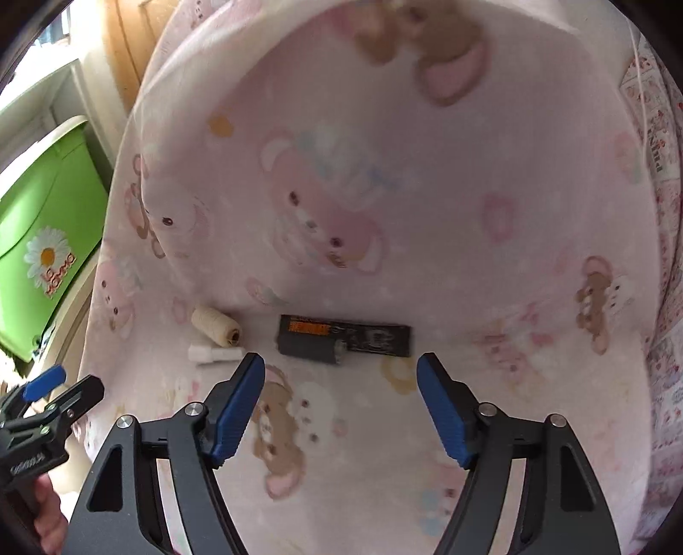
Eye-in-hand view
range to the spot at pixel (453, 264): 12.5 cm
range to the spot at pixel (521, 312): 14.3 cm
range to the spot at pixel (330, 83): 7.1 cm
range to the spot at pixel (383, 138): 8.4 cm
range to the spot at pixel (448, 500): 10.4 cm
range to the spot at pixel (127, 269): 19.7 cm
